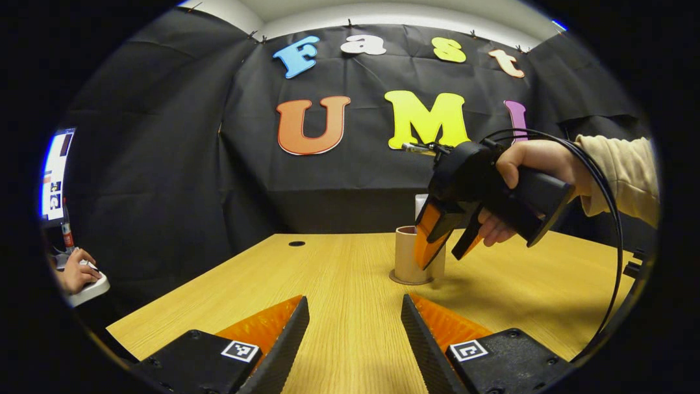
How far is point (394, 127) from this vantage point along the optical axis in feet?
2.384

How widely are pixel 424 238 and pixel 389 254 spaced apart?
0.232 meters

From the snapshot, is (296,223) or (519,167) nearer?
(519,167)

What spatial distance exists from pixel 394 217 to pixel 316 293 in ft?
1.623

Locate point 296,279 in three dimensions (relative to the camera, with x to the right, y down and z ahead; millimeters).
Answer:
(-98, 164, 331)

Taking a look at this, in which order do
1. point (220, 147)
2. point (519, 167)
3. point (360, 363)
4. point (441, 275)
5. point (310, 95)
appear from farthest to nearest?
point (310, 95), point (220, 147), point (441, 275), point (519, 167), point (360, 363)

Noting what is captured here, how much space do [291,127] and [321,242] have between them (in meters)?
0.494

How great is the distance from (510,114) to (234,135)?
1.202 meters

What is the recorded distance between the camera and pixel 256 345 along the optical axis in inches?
2.72

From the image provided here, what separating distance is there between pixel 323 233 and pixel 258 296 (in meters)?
0.471

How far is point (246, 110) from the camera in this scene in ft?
2.214

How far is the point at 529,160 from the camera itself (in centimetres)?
15.2

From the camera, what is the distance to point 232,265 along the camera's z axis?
38.9cm

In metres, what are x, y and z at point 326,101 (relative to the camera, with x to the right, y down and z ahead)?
(-0.097, -0.432, 0.736)

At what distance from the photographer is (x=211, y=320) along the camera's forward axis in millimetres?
173

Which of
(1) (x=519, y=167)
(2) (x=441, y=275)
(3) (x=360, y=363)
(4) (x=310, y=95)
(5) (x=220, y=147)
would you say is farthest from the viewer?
(4) (x=310, y=95)

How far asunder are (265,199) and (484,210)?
26.96 inches

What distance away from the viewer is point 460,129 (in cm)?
70.5

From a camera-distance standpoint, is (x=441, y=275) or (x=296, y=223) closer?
(x=441, y=275)

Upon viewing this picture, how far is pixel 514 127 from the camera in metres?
0.671

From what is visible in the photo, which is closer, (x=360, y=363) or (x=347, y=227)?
(x=360, y=363)

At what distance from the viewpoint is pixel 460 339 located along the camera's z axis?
7.0 cm

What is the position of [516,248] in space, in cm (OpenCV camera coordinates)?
(44.3, 14.6, 39.7)
